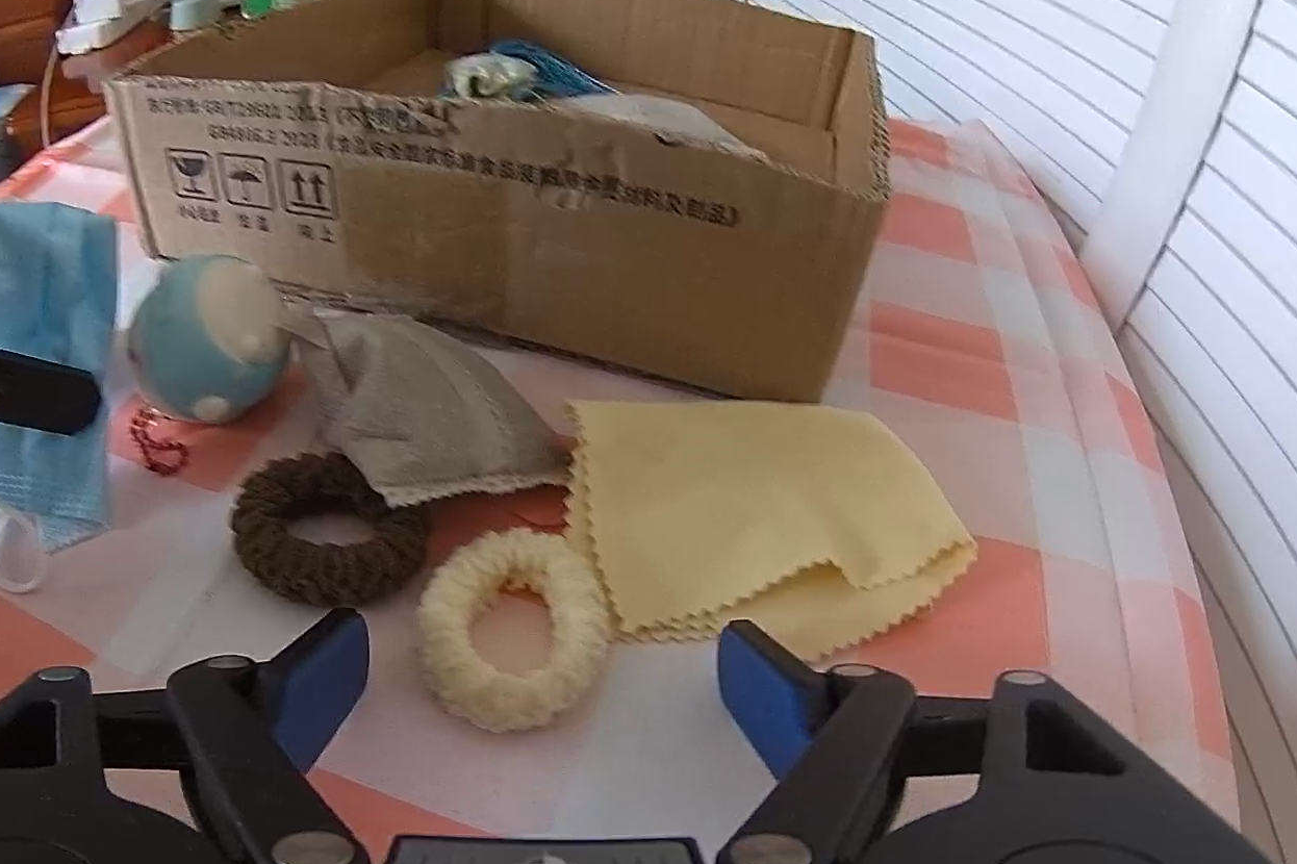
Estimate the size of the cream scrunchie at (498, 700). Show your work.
Actual span ≈ 4.1 cm
Edges: (420, 646), (607, 615)
Span in the image = sqrt((607 - 420)^2 + (646 - 615)^2) = 190 px
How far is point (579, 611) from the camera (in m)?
0.17
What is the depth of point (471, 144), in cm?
19.6
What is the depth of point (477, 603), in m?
0.17
